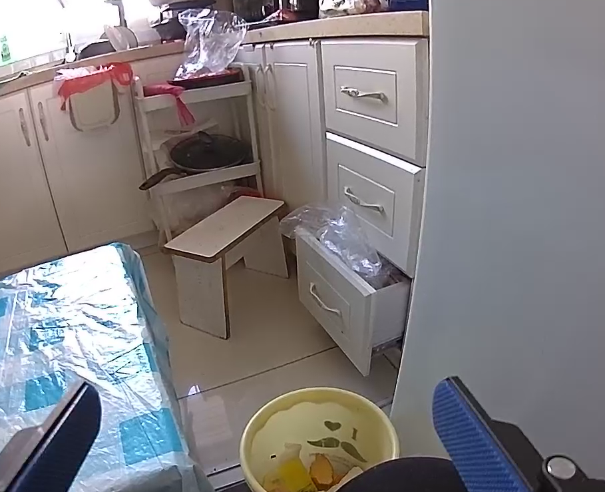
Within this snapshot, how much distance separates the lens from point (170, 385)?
0.443 meters

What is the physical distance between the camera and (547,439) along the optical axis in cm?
36.1

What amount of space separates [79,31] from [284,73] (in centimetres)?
114.9

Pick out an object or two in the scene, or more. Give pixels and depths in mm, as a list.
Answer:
- fridge [587,158]: 274 mm
- yellow trash bucket [314,445]: 649 mm

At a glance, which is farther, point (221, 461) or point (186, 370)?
point (186, 370)

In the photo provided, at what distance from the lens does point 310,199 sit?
1.113m

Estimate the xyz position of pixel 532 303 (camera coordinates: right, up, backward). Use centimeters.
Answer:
(23.2, -5.3, -36.2)

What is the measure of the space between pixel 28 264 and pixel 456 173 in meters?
1.554

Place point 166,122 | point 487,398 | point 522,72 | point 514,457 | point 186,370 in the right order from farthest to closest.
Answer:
point 166,122
point 186,370
point 487,398
point 522,72
point 514,457

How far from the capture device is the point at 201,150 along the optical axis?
1.345m

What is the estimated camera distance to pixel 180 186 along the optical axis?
4.152 feet

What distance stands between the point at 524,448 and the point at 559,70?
323mm

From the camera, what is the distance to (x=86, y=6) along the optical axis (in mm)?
1434

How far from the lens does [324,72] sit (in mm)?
861

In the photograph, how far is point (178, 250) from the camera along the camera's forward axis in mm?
1013

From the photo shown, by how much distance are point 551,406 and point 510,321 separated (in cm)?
10.6

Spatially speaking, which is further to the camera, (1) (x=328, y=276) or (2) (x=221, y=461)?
(1) (x=328, y=276)

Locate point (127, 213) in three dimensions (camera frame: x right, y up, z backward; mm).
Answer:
(-664, 131, -1462)
